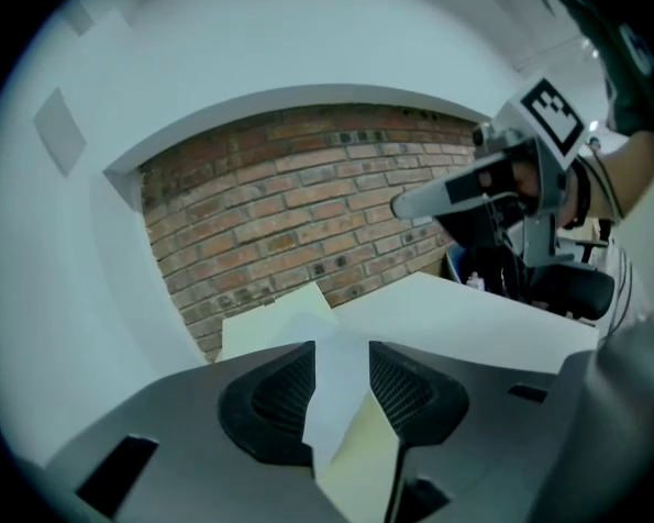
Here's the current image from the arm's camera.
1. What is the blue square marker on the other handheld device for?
The marker is black and white, not blue.
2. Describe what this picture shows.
A wide-angle view past two black gripper fingers shows pale yellow and white paper-like sheets, a white surface, an arched recess in a white wall, and a person's arm holding another device on the right.
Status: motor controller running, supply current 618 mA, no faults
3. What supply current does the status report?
618 mA
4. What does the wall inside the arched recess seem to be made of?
Brick
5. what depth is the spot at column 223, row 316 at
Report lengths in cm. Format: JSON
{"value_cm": 48.8}
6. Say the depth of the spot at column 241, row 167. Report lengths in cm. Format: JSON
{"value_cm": 44.2}
